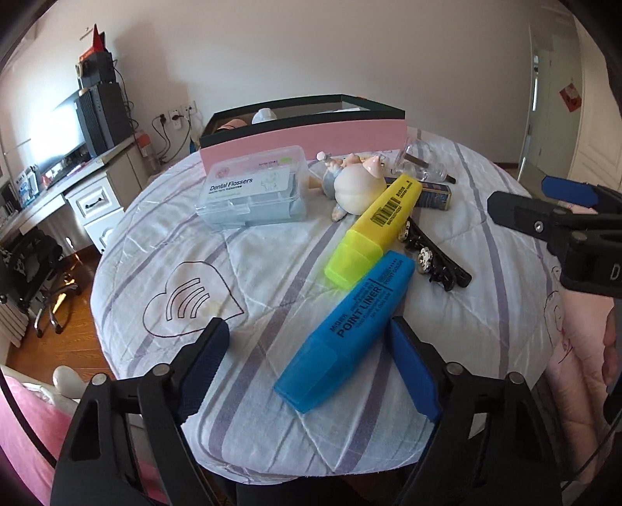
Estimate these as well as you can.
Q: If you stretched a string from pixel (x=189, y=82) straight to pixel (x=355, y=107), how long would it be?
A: 1.179 meters
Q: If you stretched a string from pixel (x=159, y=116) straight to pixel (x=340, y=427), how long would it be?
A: 1.569 meters
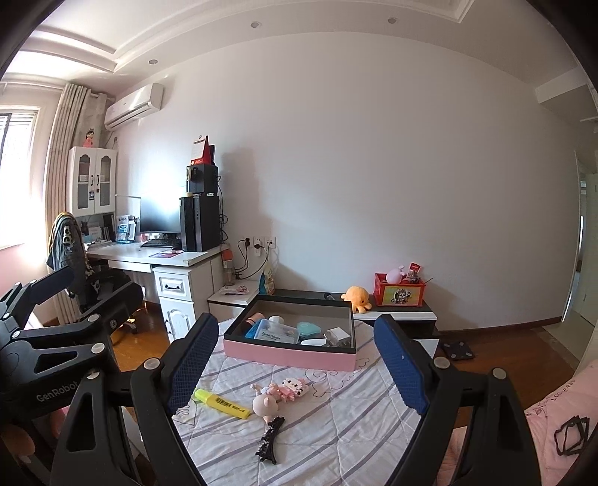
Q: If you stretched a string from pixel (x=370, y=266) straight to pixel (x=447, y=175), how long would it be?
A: 0.920 meters
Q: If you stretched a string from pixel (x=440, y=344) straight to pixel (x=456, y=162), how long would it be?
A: 1.434 meters
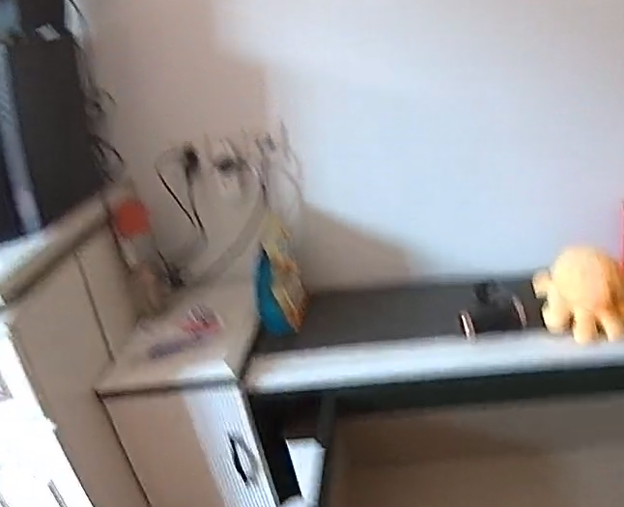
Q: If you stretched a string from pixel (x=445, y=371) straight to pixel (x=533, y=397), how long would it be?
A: 0.677 meters
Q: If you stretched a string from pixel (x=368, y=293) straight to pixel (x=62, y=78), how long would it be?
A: 0.819 meters
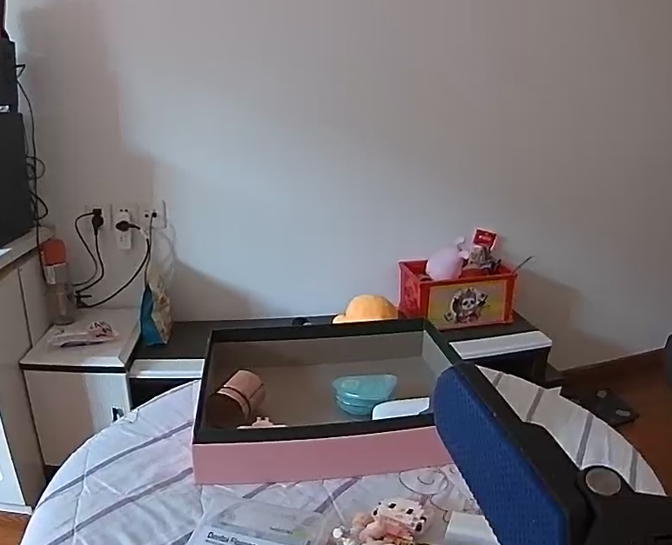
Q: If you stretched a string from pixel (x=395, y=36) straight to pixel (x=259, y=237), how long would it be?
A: 0.763 meters
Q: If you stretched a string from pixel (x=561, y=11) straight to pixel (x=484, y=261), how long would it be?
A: 0.928 meters
